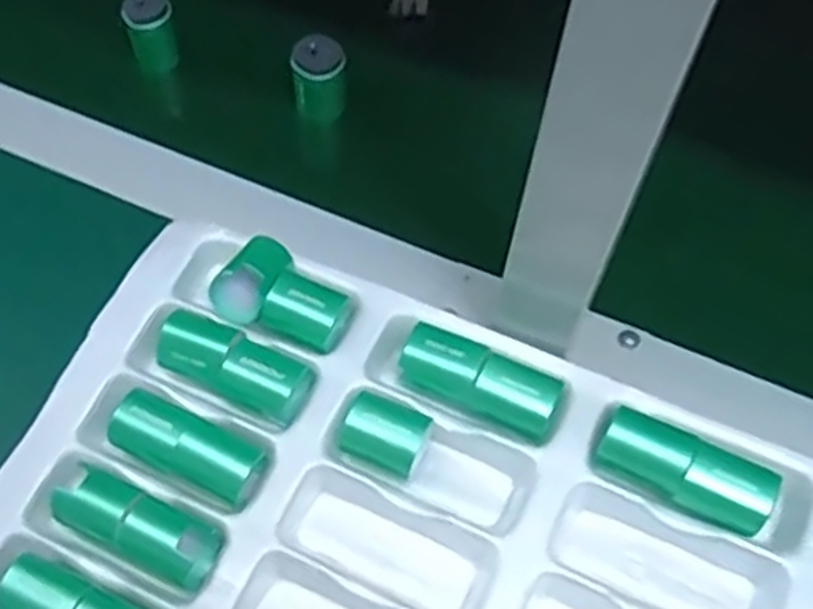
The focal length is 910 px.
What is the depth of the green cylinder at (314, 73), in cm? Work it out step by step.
Endpoints: (319, 33), (316, 123)
Actual size ≈ 5.2 cm
Apparent size = √((319 − 316)² + (123 − 33)²) = 90 px
Depth = focal length × actual size / apparent size = 910 × 5.2 / 90 = 52.6 cm
